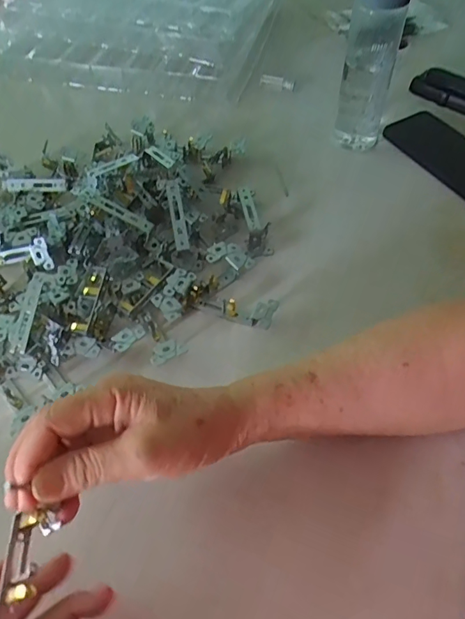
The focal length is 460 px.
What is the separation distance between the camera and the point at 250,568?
327 mm

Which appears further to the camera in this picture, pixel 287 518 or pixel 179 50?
pixel 179 50

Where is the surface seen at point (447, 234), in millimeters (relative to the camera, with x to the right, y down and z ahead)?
(241, -84, 520)

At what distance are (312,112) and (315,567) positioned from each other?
56.9cm

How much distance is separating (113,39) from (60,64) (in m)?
0.099

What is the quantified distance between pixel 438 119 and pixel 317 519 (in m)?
0.581

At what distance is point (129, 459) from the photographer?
0.883 feet

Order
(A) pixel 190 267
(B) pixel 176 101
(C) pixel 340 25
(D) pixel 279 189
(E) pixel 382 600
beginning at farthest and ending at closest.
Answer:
(C) pixel 340 25
(B) pixel 176 101
(D) pixel 279 189
(A) pixel 190 267
(E) pixel 382 600

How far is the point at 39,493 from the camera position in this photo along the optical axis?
0.261 metres

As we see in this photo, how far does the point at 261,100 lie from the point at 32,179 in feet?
1.240

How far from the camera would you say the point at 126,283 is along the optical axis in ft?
1.489

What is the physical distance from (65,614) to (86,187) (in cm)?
41.7

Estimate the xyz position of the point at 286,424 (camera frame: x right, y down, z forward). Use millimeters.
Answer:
(38, 80, 325)

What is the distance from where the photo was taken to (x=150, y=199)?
20.80 inches

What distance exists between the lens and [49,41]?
0.760 m

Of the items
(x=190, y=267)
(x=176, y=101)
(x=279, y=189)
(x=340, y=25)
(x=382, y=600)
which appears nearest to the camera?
(x=382, y=600)

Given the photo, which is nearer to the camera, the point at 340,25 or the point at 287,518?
the point at 287,518

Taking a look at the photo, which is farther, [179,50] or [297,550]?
[179,50]

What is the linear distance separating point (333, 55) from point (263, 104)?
16.7 cm

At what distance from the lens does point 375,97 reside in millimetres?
588

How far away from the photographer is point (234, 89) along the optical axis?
0.695 meters

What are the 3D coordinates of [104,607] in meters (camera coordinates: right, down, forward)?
(-0.081, 0.188, 0.292)

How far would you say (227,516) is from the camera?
34.0 cm
